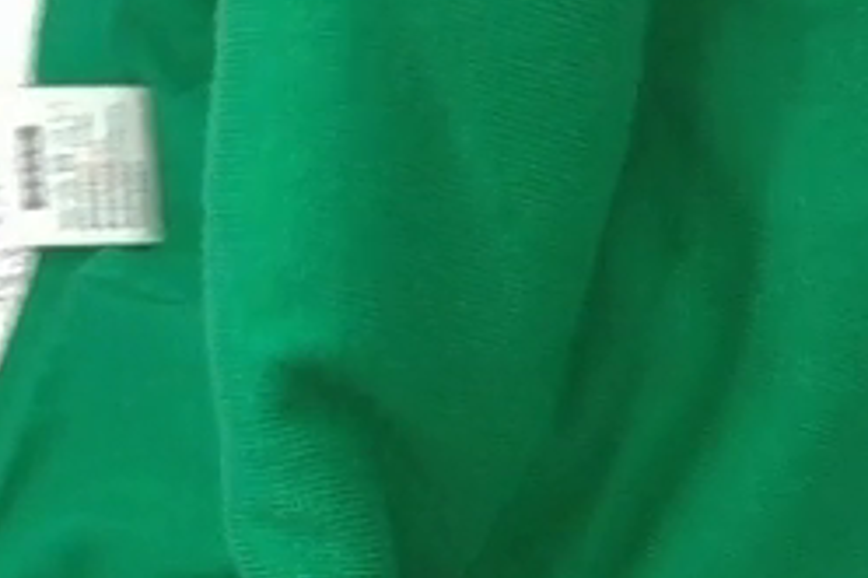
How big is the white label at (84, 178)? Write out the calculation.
Real size ≈ 3.1 cm
Endpoints: (84, 89), (84, 243)
Size in the image = 243 − 89 = 154 px
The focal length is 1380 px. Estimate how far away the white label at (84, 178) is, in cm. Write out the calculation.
Depth = focal length × real size / size in the image = 1380 × 3.1 / 154 = 27.8 cm
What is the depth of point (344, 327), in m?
0.132
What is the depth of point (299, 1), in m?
0.135
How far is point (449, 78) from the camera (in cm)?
13.4
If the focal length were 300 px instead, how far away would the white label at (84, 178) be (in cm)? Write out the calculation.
Depth = focal length × real size / size in the image = 300 × 3.1 / 154 = 6.0 cm
